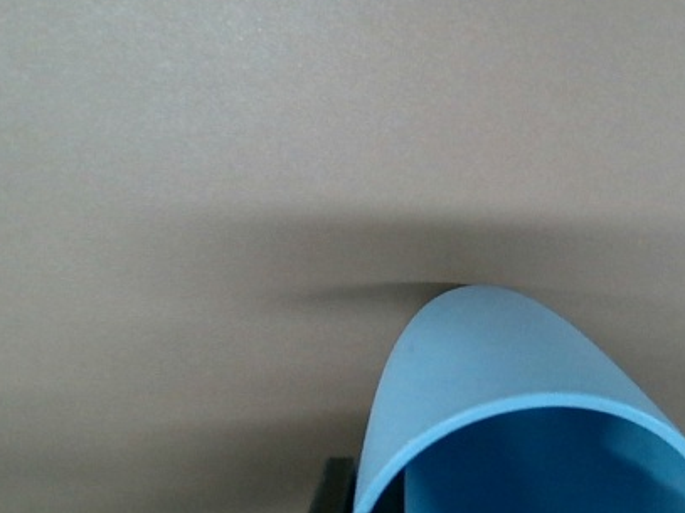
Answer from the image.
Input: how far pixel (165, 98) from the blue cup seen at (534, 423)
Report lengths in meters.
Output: 0.161
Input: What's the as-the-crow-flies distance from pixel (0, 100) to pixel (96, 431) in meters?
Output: 0.114
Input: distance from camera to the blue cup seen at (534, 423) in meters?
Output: 0.217
